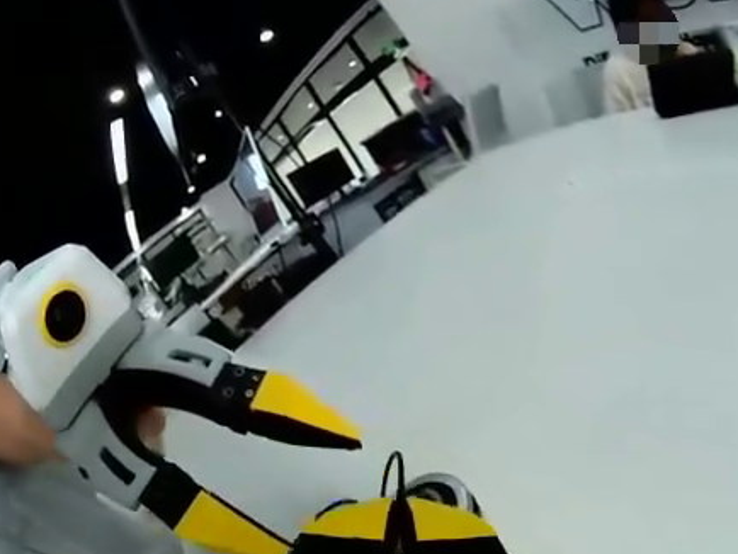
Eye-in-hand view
In terms of depth, which comes first from the camera: the spot at [553, 401] or the spot at [514, 126]? Reply in plain English.
Answer:
the spot at [553, 401]
How far into the scene is the spot at [611, 152], counting from the camera in meters? Reply in plain English.
Answer:
Depth: 0.5 metres.
What is the distance between the camera and the spot at [550, 41] in meters? Reply in plain English.
Answer:
It's roughly 1.6 metres from the lens.
Please give distance of the spot at [514, 126] from the spot at [131, 128]. In meters, please. Reply in plain English.
Answer:
It's about 3.0 metres.
For this photo, is the spot at [131, 128] or the spot at [153, 342] closer to the camera? Reply in plain English.
Answer:
It looks like the spot at [153, 342] is nearer.
In three-dimensional space, how far apart are the spot at [153, 342] and the spot at [550, 41] in meters? Reply in plain English.
Answer:
It's about 2.4 metres.
